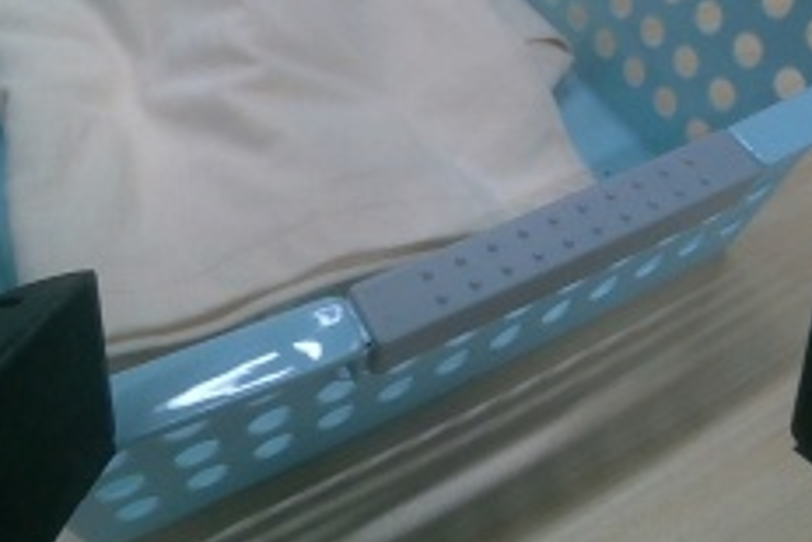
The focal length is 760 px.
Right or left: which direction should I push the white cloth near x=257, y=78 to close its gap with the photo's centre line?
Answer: Right.
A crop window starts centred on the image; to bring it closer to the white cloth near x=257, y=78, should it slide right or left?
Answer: Left.
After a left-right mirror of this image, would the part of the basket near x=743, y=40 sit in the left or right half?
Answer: Left.
